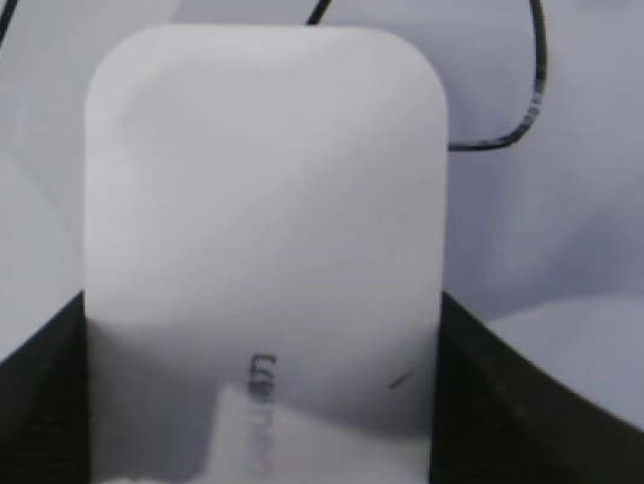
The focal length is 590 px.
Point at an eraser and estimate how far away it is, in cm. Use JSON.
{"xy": [261, 211], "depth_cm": 10.1}
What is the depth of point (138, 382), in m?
0.103
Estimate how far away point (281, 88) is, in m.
0.101
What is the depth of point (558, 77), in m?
0.141
